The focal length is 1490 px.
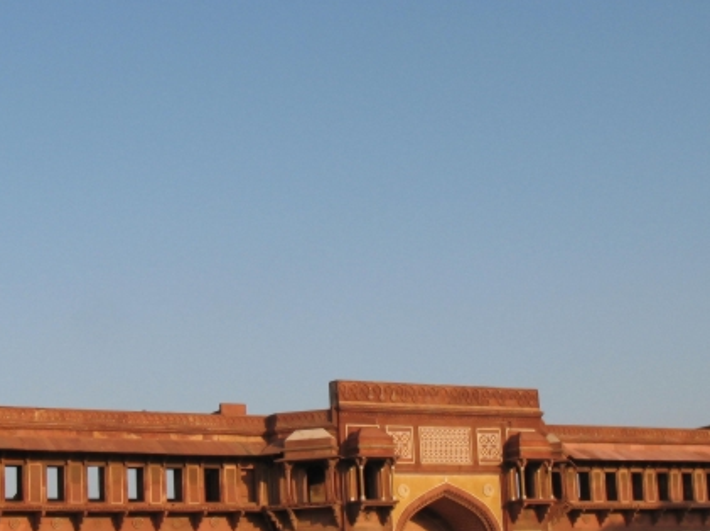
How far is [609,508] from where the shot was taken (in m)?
48.6

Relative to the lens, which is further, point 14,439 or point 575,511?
point 575,511

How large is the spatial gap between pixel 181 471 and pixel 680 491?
18018 mm

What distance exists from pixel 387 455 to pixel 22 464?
10.5m

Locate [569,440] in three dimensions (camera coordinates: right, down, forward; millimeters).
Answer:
(7075, 5801, 48953)

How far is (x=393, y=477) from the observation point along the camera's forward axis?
44.4m

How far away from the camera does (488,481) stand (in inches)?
1810

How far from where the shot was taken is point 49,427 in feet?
133

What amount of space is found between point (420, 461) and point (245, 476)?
548cm

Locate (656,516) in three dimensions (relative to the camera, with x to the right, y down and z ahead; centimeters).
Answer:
(1024, 853, 5018)

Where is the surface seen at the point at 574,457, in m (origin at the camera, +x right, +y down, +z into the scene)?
(7.04, 6.18, 47.56)

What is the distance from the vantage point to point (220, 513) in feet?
140

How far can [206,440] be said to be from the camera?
4287 cm

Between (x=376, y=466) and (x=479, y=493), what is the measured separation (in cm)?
400

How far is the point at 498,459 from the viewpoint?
46334 millimetres

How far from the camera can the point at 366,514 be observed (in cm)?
4342

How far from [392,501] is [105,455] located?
846 centimetres

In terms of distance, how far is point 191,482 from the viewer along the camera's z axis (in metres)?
42.4

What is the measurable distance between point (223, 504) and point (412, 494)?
599 centimetres
